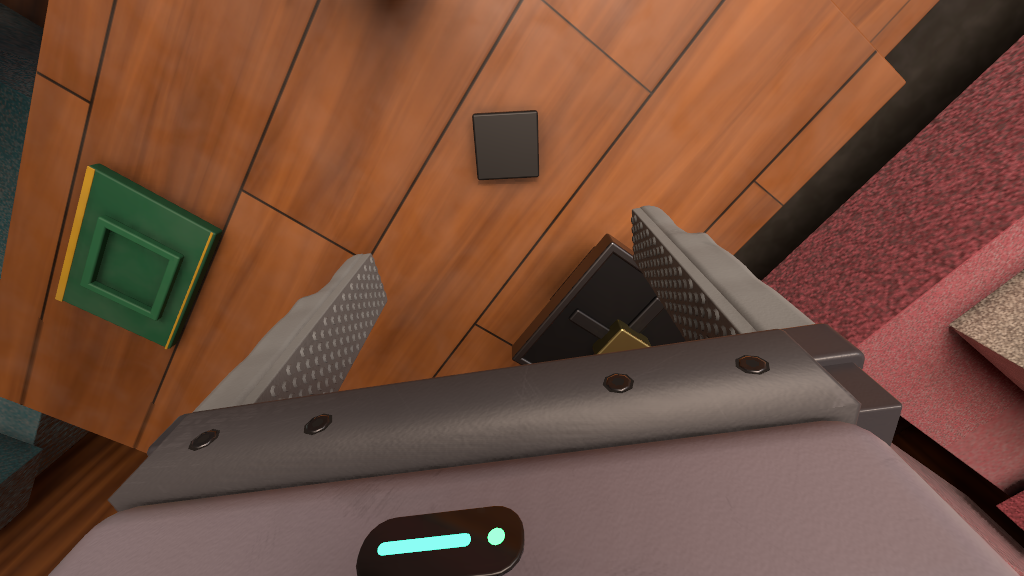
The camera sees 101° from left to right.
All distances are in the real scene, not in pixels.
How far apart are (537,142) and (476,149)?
5.0cm

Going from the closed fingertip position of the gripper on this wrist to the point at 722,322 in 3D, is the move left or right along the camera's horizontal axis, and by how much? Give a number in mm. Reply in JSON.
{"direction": "right", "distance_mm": 53}

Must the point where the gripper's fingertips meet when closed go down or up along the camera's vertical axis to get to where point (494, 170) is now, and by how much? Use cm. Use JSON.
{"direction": "up", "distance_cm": 8.4}

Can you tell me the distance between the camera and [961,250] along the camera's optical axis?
703 millimetres

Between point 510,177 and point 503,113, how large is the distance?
50 millimetres

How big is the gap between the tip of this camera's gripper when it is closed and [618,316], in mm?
170

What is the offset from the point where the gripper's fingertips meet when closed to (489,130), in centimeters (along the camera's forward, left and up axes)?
(15.4, 1.4, 11.2)

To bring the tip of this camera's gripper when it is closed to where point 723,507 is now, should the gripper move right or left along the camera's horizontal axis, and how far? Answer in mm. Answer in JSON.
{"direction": "right", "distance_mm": 27}

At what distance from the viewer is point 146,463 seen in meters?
0.07

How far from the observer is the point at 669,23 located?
0.32 metres

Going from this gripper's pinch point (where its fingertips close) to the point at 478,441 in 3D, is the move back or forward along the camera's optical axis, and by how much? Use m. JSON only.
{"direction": "back", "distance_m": 0.123}

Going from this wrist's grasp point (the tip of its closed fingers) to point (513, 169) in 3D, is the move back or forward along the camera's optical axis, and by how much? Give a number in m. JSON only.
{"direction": "forward", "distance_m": 0.168}

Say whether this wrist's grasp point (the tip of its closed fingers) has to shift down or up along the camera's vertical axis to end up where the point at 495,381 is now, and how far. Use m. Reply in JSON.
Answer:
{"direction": "down", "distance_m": 0.030}

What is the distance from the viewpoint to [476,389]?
7.3 centimetres

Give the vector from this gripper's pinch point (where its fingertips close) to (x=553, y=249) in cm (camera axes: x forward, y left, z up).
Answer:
(21.1, -4.2, 2.2)

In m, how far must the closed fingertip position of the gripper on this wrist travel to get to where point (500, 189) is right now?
0.20

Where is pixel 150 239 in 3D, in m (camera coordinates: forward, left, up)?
(0.374, 0.317, 0.042)

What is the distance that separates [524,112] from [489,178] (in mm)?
59

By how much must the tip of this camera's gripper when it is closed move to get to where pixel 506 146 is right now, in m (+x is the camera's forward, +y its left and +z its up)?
(0.160, 0.001, 0.101)

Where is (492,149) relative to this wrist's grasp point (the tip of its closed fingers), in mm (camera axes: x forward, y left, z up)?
(161, 12, 99)
